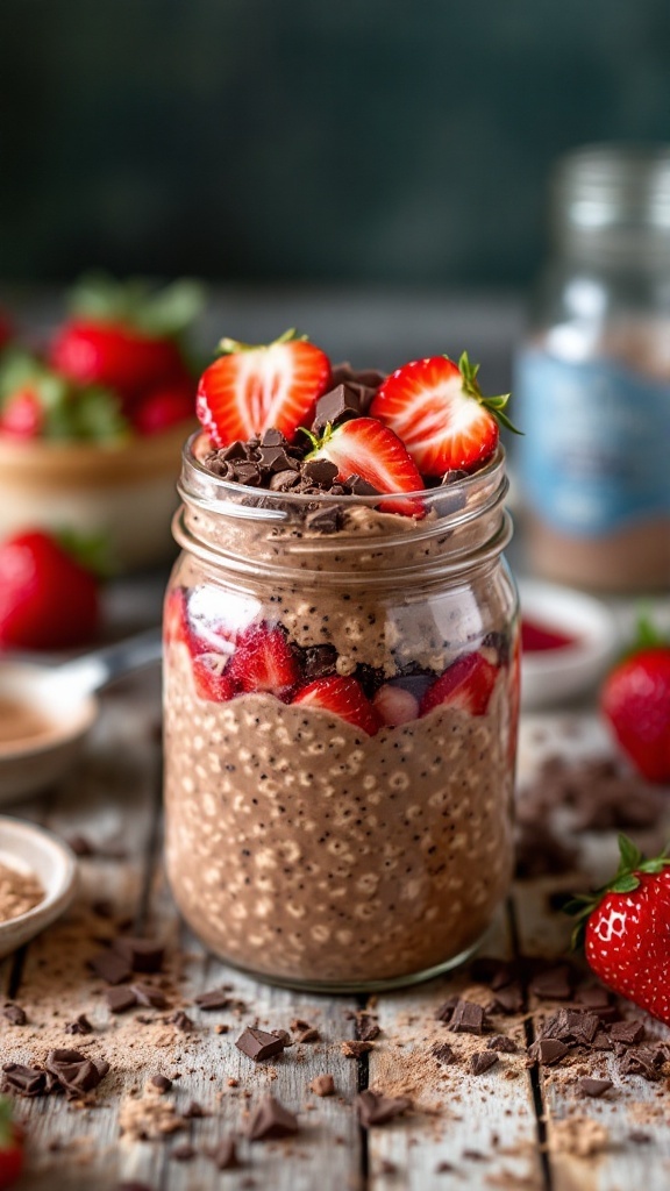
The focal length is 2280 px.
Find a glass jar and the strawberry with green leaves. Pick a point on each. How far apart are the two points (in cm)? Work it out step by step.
Glass jar: pixel (327, 753), depth ≈ 46.9 cm
Strawberry with green leaves: pixel (441, 413), depth ≈ 47.6 cm
Offset in the image plane ≈ 7.4 cm
Depth offset = 47.6 - 46.9 = 0.7 cm
Straight-line distance = √(offset in the image plane² + depth offset²) = √(7.4² + 0.7²) = 7.4 cm
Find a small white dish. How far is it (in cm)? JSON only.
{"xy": [568, 657], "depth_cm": 65.4}
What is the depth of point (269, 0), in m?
0.889
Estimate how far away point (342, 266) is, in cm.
94.9
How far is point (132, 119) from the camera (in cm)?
92.0
